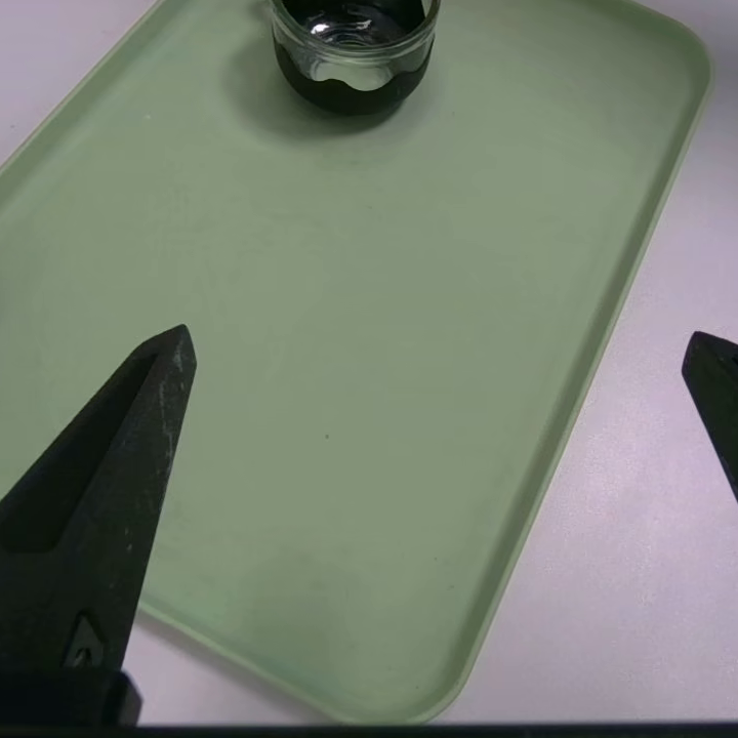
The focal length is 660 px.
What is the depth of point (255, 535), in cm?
25.0
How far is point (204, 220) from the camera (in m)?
0.297
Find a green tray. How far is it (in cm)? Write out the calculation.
Position in the image: (390, 262)
Opposite edges: (9, 161), (580, 401)
Size in pixels = √((580 - 9)² + (401 - 161)²) = 619 px
Real size ≈ 27.1 cm
Depth = focal length × real size / size in pixels = 660 × 27.1 / 619 = 28.9 cm
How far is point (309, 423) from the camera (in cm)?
26.8
